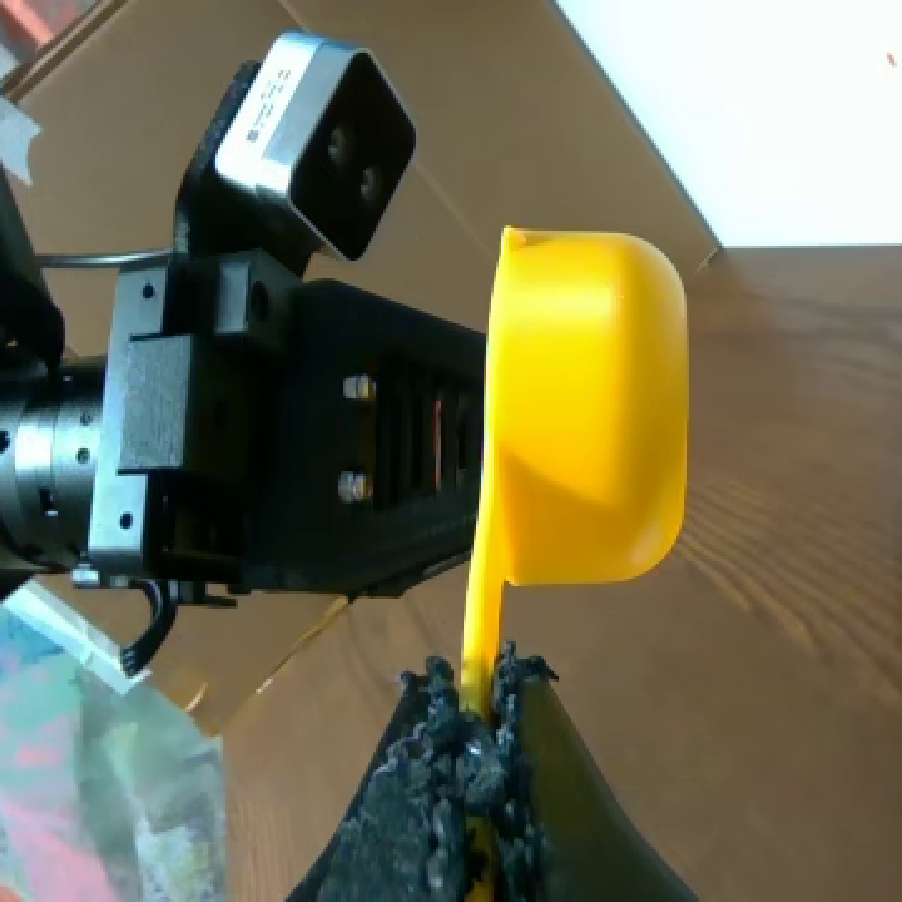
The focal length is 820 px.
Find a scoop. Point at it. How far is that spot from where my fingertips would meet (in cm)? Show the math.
Where the fingertips would meet: pixel (448, 745), depth ≈ 9.5 cm
Scoop: pixel (585, 447), depth ≈ 11.1 cm
Ahead = object depth - fingertip depth = 11.1 - 9.5 = 1.6 cm
Right of the fingertips ≈ 1.8 cm
Down from the fingertips ≈ -3.5 cm
Total distance = √(ahead² + right² + down²) = √(1.6² + 1.8² + (-3.5)²) = 4.2 cm
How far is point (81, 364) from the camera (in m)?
0.197
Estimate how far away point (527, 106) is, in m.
0.851
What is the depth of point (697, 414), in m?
0.721
